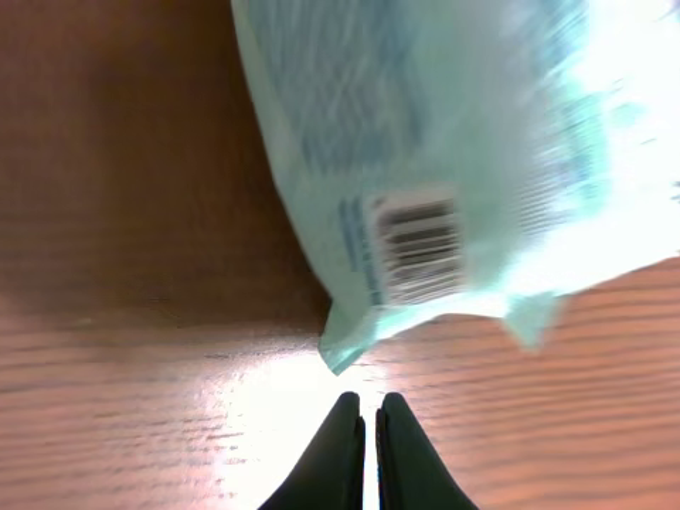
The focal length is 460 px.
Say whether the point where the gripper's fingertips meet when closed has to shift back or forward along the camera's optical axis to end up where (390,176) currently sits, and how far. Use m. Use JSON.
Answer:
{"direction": "back", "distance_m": 0.021}

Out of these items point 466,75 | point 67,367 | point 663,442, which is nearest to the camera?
point 466,75

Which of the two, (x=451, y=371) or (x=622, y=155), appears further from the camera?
(x=451, y=371)

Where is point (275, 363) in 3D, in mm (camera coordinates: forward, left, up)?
(108, 15, -25)

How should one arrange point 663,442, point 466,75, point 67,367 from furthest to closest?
point 663,442 > point 67,367 > point 466,75

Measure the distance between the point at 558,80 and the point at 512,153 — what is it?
13 mm

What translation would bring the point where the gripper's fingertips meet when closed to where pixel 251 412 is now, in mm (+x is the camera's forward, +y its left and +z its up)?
(16, 26, -4)

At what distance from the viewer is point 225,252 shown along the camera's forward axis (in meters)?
0.099

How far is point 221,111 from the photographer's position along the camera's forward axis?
9.1 centimetres

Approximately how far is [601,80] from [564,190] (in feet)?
0.062

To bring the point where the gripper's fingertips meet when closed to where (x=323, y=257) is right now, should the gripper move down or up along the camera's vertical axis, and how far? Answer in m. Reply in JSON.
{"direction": "up", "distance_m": 0.033}

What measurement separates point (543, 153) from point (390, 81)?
0.092 ft

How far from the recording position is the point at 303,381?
0.111 m

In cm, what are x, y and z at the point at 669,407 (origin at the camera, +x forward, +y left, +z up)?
(13.1, -9.9, -4.6)

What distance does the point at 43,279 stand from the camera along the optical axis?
9.5 cm

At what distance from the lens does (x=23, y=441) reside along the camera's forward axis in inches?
4.14

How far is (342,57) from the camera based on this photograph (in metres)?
0.070

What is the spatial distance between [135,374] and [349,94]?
7.7cm

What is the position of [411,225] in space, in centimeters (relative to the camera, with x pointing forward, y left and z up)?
(7.7, -1.2, 0.5)

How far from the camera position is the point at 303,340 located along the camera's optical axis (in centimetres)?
10.8

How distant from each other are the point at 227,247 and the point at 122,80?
1.45 inches

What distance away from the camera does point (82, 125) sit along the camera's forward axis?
0.088m

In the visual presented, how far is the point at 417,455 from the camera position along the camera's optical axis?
0.219 feet

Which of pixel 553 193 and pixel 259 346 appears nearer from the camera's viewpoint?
pixel 553 193

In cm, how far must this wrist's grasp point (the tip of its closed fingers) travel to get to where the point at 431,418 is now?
3.2

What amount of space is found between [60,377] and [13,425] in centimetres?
1.6

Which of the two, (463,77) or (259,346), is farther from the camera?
(259,346)
